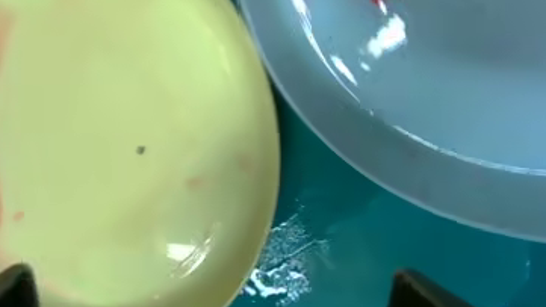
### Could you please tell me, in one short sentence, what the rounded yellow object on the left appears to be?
It appears to be a plate or shallow dish.

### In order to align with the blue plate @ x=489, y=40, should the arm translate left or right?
Right

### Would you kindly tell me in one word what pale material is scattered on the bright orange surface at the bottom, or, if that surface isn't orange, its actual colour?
Teal

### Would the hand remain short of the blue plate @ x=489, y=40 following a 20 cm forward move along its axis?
No

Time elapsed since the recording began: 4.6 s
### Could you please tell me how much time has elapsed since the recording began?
4.6 seconds

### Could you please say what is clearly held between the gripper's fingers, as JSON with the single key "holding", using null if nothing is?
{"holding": null}

